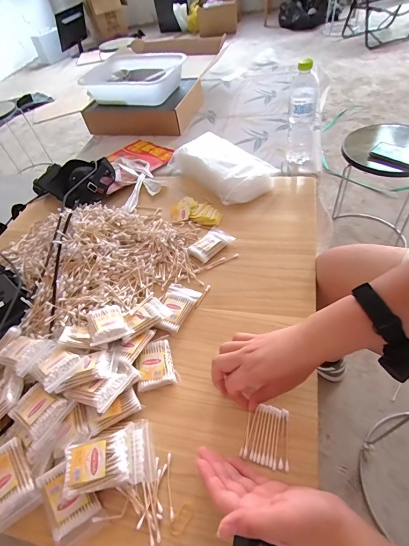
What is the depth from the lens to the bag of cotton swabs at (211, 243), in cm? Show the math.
Edges: (194, 257), (225, 232)
Real size across the view ≈ 8.7 cm
Size in pixels = √((225 - 194)² + (257 - 232)²) = 40 px
Focal length ≈ 300 px
Distance = focal length × real size / size in pixels = 300 × 8.7 / 40 = 65.2 cm
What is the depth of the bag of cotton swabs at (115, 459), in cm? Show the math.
Edges: (65, 466), (154, 449)
Real size across the view ≈ 11.5 cm
Size in pixels = √((154 - 65)² + (466 - 449)²) = 91 px
Distance = focal length × real size / size in pixels = 300 × 11.5 / 91 = 37.9 cm
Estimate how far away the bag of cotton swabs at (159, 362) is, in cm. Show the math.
Edges: (149, 342), (160, 387)
Real size across the view ≈ 7.4 cm
Size in pixels = √((160 - 149)² + (387 - 342)²) = 46 px
Distance = focal length × real size / size in pixels = 300 × 7.4 / 46 = 48.3 cm
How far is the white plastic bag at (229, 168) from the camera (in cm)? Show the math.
Edges: (180, 146), (264, 193)
Real size across the view ≈ 25.4 cm
Size in pixels = √((264 - 180)² + (193 - 146)²) = 96 px
Distance = focal length × real size / size in pixels = 300 × 25.4 / 96 = 79.4 cm
